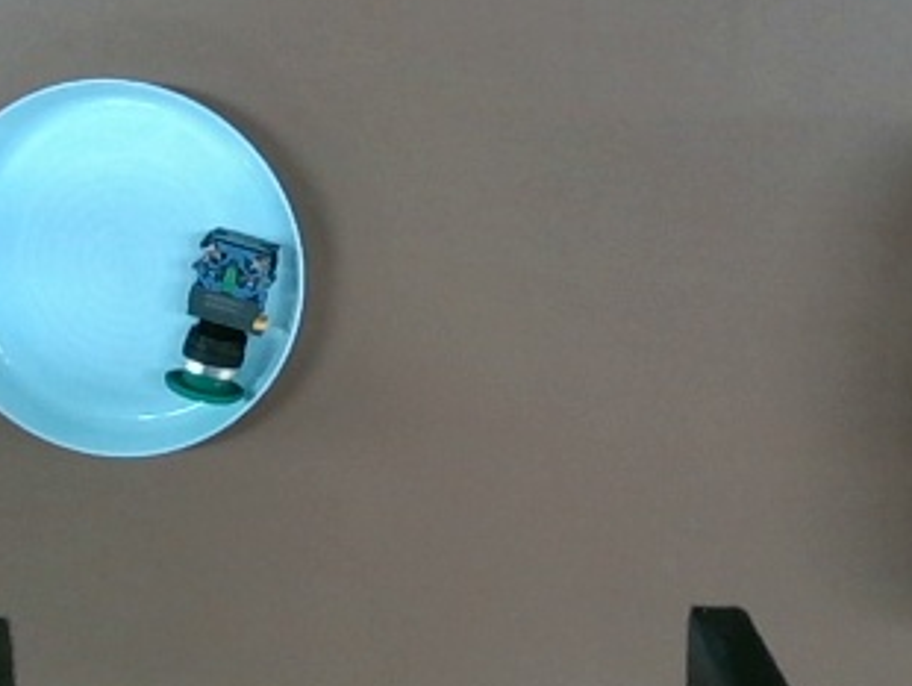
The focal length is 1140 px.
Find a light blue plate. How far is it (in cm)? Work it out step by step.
Location: (77, 204)
Edges: (114, 80), (114, 454)
Apparent size = 454 - 80 = 374 px
Actual size: about 18.3 cm
Depth = focal length * actual size / apparent size = 1140 * 18.3 / 374 = 55.8 cm
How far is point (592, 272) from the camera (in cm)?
54.5
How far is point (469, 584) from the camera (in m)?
0.57
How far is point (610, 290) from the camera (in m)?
0.55
